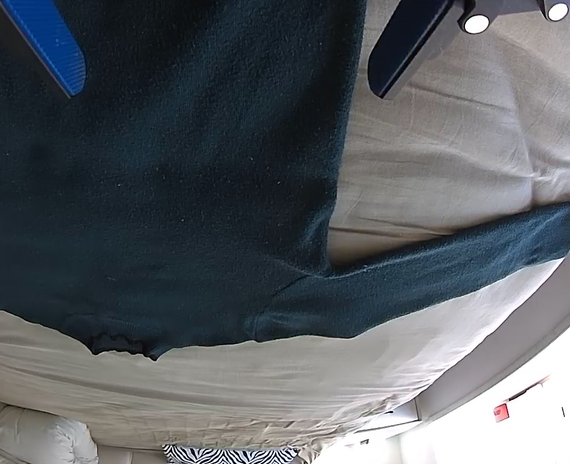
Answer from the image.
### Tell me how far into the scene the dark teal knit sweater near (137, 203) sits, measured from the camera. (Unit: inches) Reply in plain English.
The depth at the dark teal knit sweater near (137, 203) is 9.3 inches.

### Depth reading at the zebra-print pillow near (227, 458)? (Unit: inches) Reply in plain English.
In this image, the depth of the zebra-print pillow near (227, 458) is roughly 53.2 inches.

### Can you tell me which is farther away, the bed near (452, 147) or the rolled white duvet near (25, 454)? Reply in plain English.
As for the bed near (452, 147) and the rolled white duvet near (25, 454), the farther away is the rolled white duvet.

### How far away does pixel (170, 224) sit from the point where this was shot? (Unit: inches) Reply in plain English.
Pixel (170, 224) is at a depth of 10.0 inches.

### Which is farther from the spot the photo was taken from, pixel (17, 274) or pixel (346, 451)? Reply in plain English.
Between pixel (17, 274) and pixel (346, 451), the one lying at greater depth is pixel (346, 451).

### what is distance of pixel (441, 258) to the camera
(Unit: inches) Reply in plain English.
Pixel (441, 258) appears at a camera distance of 13.1 inches.

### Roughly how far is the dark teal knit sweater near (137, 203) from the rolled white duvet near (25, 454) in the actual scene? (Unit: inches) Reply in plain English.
The rolled white duvet near (25, 454) lies at a distance from the dark teal knit sweater near (137, 203) of about 51.3 inches.

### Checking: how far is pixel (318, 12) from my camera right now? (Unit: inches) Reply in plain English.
The depth at pixel (318, 12) is 6.0 inches.

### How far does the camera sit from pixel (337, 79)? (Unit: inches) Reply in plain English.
Pixel (337, 79) lies at roughly 7.1 inches from the camera.

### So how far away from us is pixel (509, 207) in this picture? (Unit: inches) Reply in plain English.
Seen from the camera, pixel (509, 207) lies at a depth of 11.5 inches.

